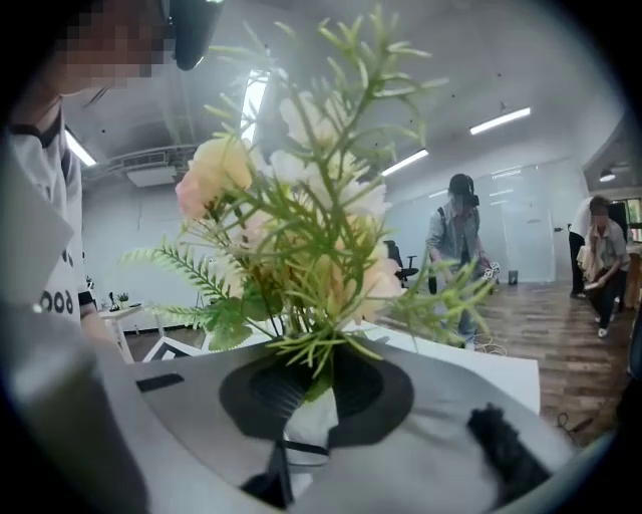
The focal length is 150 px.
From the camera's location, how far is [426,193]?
355.5 centimetres

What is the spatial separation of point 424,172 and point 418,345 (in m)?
4.829

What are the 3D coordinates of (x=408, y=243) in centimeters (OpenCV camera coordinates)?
(258.8, -39.8, 420.6)

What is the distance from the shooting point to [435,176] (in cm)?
323.3

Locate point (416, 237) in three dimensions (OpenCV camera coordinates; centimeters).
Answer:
(271.7, -55.7, 396.2)

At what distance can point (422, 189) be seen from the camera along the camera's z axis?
143.14 inches

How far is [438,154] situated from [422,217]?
1814 mm

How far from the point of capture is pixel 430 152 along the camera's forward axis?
10.285 feet

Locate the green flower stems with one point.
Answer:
(320,378)

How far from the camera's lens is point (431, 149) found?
3.089 m

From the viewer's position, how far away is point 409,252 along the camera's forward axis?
4.183m

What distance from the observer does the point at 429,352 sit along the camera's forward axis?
0.327m

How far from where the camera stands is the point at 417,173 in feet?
12.001
